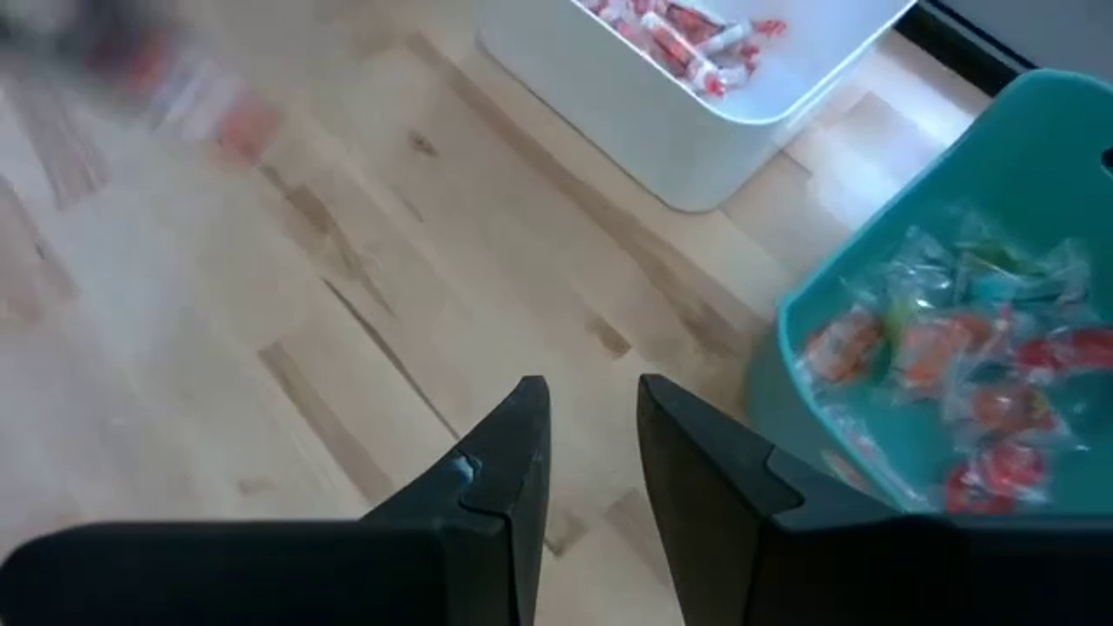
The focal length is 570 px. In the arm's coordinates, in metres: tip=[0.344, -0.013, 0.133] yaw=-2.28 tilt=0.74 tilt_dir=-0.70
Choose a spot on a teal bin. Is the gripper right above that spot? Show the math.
Teal bin: pixel (1026, 166)
Spot straight below the gripper: (579, 476)
Gap right in the picture ≈ 0.208 m
Gap up in the picture ≈ 0.137 m
Picture right, in the arm's axes = (cos(yaw), sin(yaw)) = (cos(-2.28), sin(-2.28)) = (-0.651, -0.759)
Picture up, in the arm's axes = (-sin(yaw), cos(yaw)) = (0.759, -0.651)
Move = gap right * picture right + gap up * picture up = 0.208 * (-0.651, -0.759) + 0.137 * (0.759, -0.651) = (-0.031, -0.247) m
Goal = tip + move = (0.344, -0.013) + (-0.031, -0.247) = (0.313, -0.260) m
Distance to move = sqrt((-0.031)^2 + (-0.247)^2) = 0.249 m
Lined up (within 0.02 m)? 0.249 >= 0.02, so no
